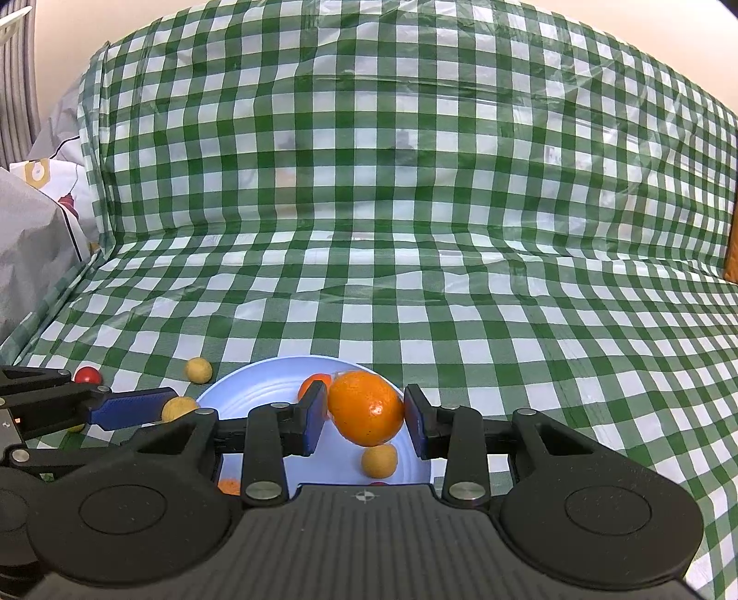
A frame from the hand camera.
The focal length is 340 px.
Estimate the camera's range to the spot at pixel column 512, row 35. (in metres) The spot at pixel column 512, row 35 sits about 0.380 m away.
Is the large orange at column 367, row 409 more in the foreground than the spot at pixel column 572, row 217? yes
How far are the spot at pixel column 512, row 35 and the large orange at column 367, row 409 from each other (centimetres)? 58.2 cm or so.
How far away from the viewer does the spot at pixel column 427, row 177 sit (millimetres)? Close to 493 mm.
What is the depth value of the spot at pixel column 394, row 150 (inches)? Around 18.8 in.
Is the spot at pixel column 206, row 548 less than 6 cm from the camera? yes
